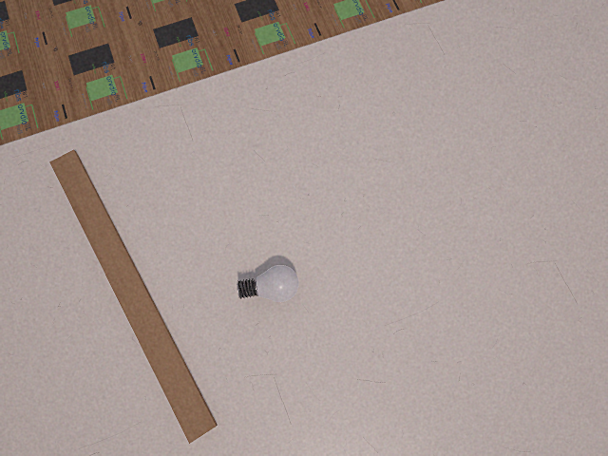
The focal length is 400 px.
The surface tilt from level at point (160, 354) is 0 degrees.
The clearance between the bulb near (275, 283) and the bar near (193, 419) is 4.9 centimeters.
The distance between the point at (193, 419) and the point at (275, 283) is 9.4 centimeters.
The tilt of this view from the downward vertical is 14 degrees.
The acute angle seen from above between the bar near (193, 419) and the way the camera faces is 33 degrees.
